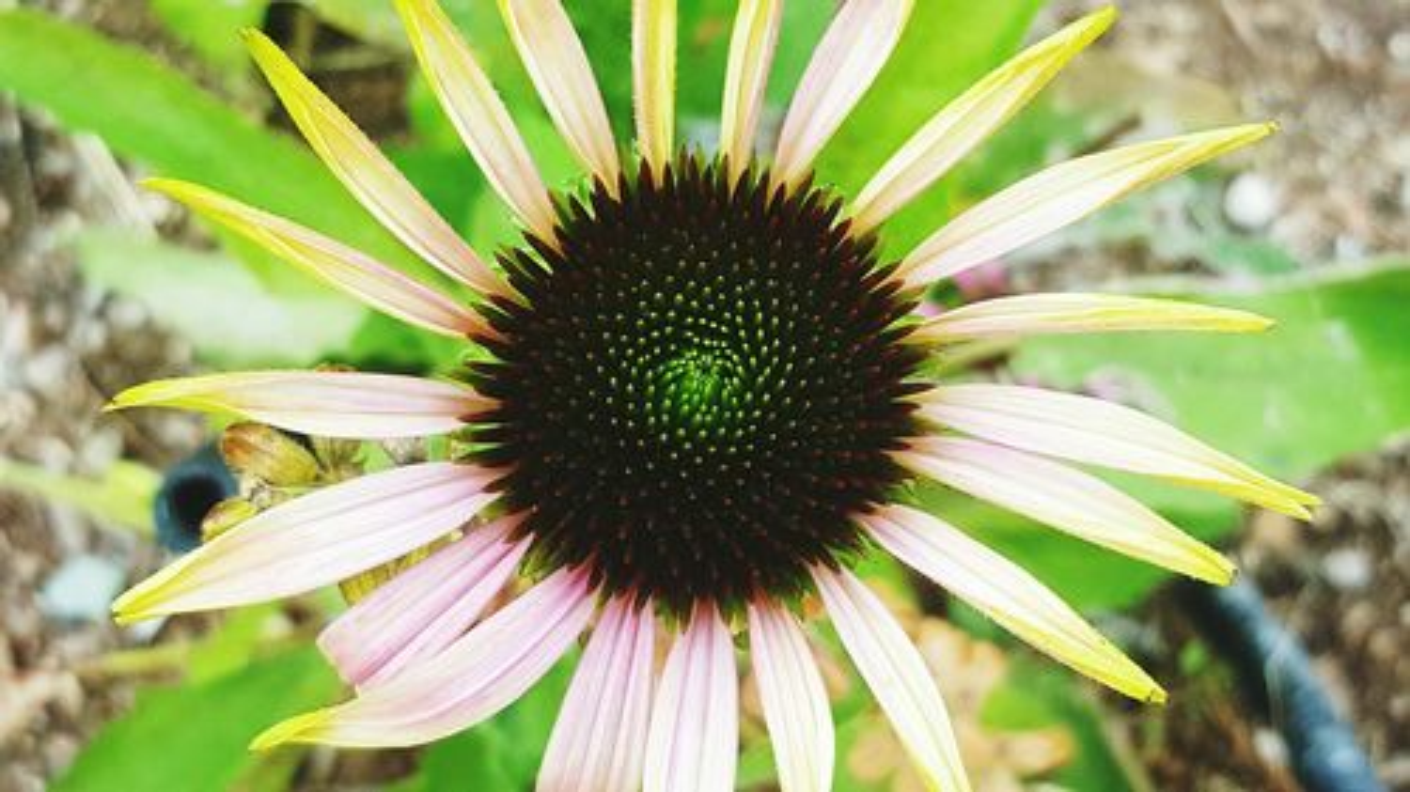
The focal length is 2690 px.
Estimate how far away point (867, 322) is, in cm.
39.9
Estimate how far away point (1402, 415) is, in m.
0.467
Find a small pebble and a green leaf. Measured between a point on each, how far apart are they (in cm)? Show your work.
Small pebble: at (80, 590), depth ~ 54.4 cm
Green leaf: at (221, 302), depth ~ 49.3 cm
Difference in the image plane ~ 6.8 cm
Depth difference = 54.4 - 49.3 = 5.1 cm
Distance = sqrt(difference in the image plane**2 + depth difference**2) = sqrt(6.8**2 + 5.1**2) = 8.5 cm
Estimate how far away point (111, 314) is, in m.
0.561
